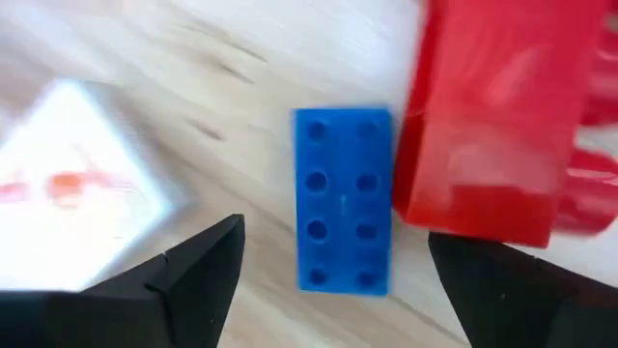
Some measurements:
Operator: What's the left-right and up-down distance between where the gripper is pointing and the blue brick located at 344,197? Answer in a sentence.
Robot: To aim the arm at the blue brick located at 344,197, jog it 0.1 cm right and 1.3 cm up.
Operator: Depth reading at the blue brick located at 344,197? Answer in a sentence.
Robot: The depth of the blue brick located at 344,197 is 10.2 cm.
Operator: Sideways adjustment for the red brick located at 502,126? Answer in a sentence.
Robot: The off-center distance of the red brick located at 502,126 from the gripper centerline is 3.8 cm right.
